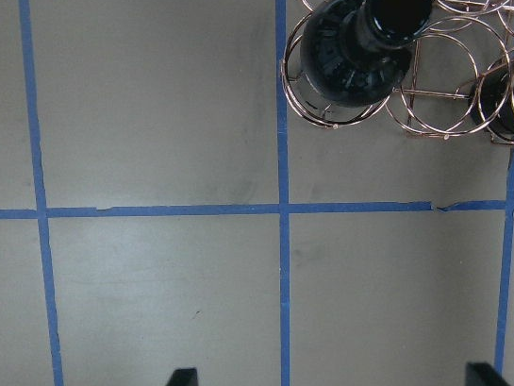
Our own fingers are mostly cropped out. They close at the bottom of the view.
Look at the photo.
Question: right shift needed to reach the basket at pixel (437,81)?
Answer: yes

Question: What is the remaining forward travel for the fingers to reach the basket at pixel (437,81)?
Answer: 28.8 cm

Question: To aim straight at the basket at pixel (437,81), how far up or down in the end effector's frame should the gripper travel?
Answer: up by 16.3 cm

